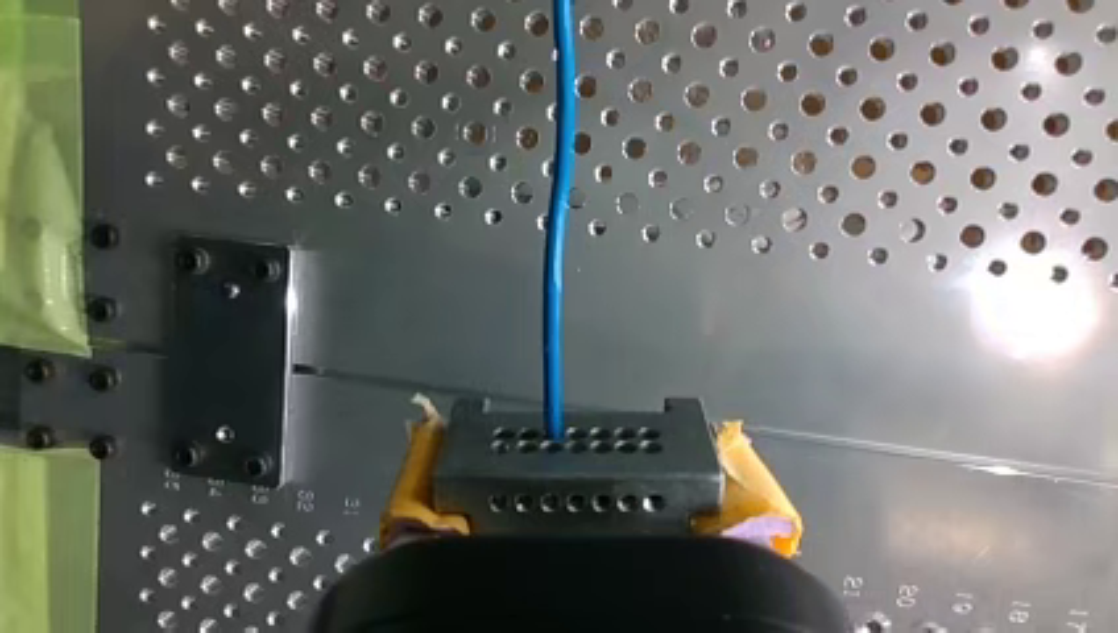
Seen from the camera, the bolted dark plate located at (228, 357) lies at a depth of 32.3cm.
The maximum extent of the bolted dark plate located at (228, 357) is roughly 9.8cm.
